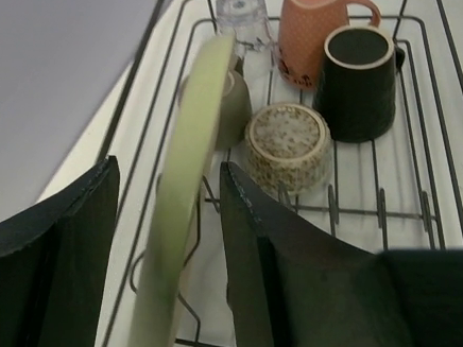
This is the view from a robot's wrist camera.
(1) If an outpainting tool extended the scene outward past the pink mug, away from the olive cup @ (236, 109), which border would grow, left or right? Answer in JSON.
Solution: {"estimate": "right"}
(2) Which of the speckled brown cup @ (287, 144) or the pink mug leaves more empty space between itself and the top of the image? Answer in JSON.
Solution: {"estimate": "the speckled brown cup"}
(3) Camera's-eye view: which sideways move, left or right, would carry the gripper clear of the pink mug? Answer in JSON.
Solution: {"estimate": "left"}
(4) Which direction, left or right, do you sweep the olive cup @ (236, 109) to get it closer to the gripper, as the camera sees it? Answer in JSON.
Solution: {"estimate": "left"}
